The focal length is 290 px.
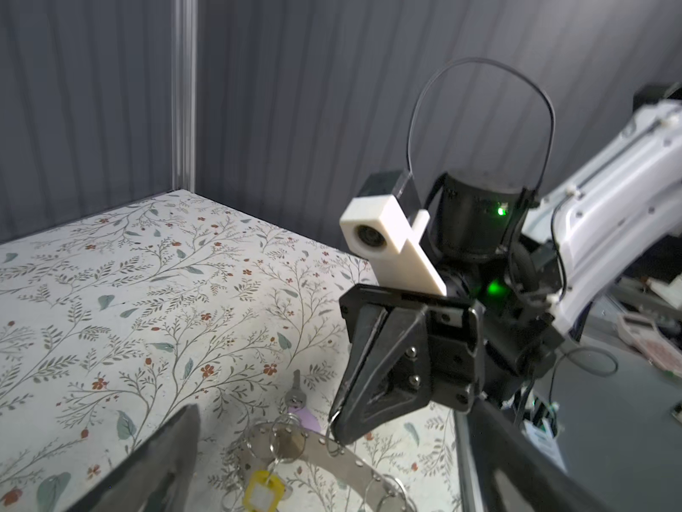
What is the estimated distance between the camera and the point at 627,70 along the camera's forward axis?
0.500 metres

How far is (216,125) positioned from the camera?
2.351 ft

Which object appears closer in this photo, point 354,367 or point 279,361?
point 354,367

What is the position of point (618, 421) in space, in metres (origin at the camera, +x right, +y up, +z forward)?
(0.439, -0.245, 0.466)

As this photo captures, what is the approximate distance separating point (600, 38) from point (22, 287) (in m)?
0.948

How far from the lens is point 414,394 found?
19.2 centimetres

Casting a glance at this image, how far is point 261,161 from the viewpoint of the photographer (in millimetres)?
721

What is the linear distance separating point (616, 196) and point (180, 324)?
1.695 ft

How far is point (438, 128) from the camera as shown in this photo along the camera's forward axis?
0.598 metres

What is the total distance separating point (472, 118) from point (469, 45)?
0.391 feet

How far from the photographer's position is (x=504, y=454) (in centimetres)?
7.8

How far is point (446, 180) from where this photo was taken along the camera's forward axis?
0.240 metres

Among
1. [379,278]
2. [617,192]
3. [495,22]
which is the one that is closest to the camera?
[379,278]

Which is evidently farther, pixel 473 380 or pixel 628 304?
pixel 628 304

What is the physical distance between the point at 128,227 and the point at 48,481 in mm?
425

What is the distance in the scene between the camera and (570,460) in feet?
1.257

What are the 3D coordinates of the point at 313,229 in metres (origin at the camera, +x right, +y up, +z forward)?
(-0.072, 0.065, 0.756)
